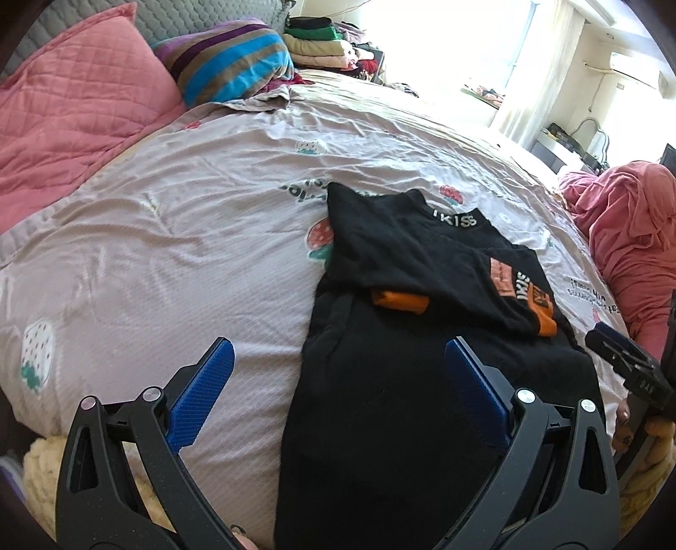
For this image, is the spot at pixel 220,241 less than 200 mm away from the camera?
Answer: No.
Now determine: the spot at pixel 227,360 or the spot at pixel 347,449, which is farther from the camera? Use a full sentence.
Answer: Between the spot at pixel 227,360 and the spot at pixel 347,449, the one lying at greater depth is the spot at pixel 347,449.
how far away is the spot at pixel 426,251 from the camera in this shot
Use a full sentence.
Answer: The spot at pixel 426,251 has a depth from the camera of 294 mm.
